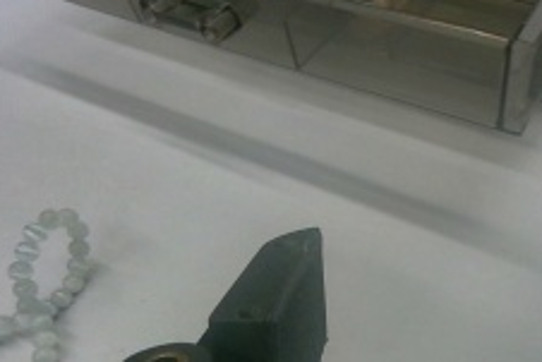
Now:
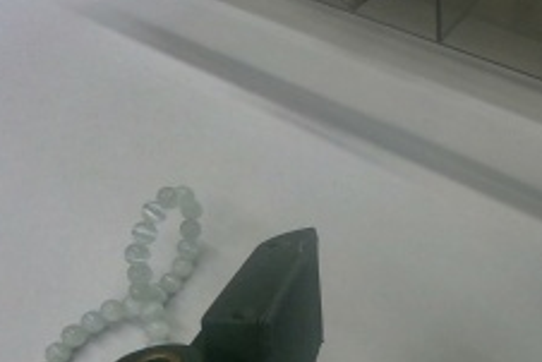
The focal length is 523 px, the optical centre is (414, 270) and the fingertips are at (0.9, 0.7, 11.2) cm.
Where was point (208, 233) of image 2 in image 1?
[98, 251]
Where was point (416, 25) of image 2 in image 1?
[277, 57]
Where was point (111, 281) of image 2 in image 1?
out of view
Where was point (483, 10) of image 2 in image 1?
[348, 44]
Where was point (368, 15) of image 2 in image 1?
[237, 50]
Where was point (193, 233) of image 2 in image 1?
[81, 252]
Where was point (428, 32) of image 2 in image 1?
[287, 62]
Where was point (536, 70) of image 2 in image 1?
[380, 89]
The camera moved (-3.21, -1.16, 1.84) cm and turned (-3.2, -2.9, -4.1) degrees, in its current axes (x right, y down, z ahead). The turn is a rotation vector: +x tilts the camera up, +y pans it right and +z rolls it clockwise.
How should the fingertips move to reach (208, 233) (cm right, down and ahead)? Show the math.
Match in image 1: (98, 251)
Lens distortion: small
Corrected for the turn = (98, 251) rotated by (3.2, 2.9, 4.1) degrees = (135, 202)
Parallax in x = 135 - 208 = -73 px
Pixels from centre = 135 - 414 = -279 px
Depth = (focal length · move right - pixels from centre · move ahead) / parallax = (523 · (-3.21) - (-279) · 1.84) / (-73) = (-1678.83 - (-513.36)) / (-73) = -1165.47 / (-73) = 16.0 cm
Right of the camera = (x - centre x) · depth / focal length = (208 - 414) · 16.0 / 523 = -6.3 cm
Down from the camera = (y - centre y) · depth / focal length = (233 - 270) · 16.0 / 523 = -1.1 cm
Offset = (right, down, depth) - fingertips = (-6.3, -1.1, 16.0) - (0.9, 0.7, 11.2) = (-7.2, -1.8, 4.8) cm
Would closing now pinch that exact spot? no
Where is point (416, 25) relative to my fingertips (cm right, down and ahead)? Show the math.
Match in image 1: (277, 57)
Lens distortion: small
Corrected for the turn = (277, 57) rotated by (3.2, 2.9, 4.1) degrees = (319, 16)
Parallax in x = 319 - 416 = -97 px
Pixels from centre = 319 - 414 = -95 px
Depth = (focal length · move right - pixels from centre · move ahead) / parallax = (523 · (-3.21) - (-95) · 1.84) / (-97) = (-1678.83 - (-174.8)) / (-97) = -1504.03 / (-97) = 15.5 cm
Right of the camera = (x - centre x) · depth / focal length = (416 - 414) · 15.5 / 523 = 0.1 cm
Down from the camera = (y - centre y) · depth / focal length = (25 - 270) · 15.5 / 523 = -7.3 cm
Offset = (right, down, depth) - fingertips = (0.1, -7.3, 15.5) - (0.9, 0.7, 11.2) = (-0.8, -8.0, 4.3) cm
Would closing now pinch that exact spot? no
